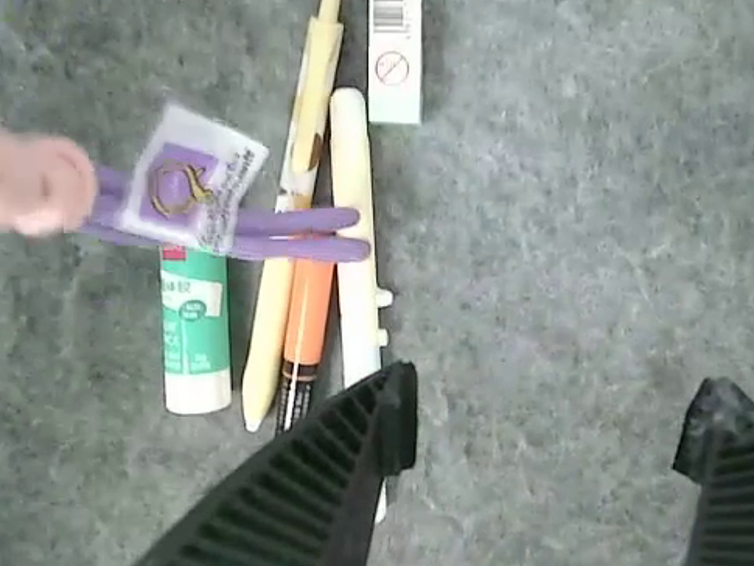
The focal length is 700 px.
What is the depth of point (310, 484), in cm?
9.9
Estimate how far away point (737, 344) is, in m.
0.235
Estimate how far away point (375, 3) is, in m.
0.212
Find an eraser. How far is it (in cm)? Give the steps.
Position in the image: (395, 14)
Edge pixels: (367, 17), (422, 17)
Apparent size = 422 - 367 = 55 px
Actual size ~ 1.6 cm
Depth = focal length * actual size / apparent size = 700 * 1.6 / 55 = 20.4 cm
